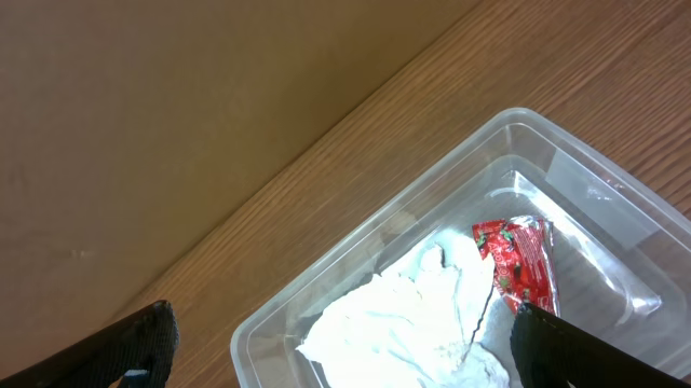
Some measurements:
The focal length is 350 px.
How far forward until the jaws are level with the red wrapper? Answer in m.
0.196
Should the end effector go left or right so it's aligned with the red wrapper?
right
